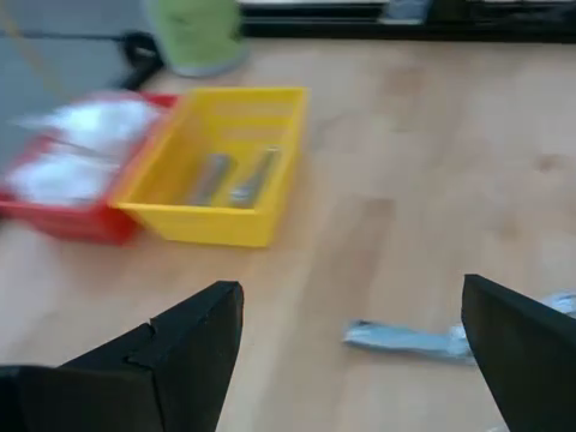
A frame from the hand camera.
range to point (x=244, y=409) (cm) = 22
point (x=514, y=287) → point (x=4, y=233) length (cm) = 42
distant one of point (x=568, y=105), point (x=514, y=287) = point (x=568, y=105)
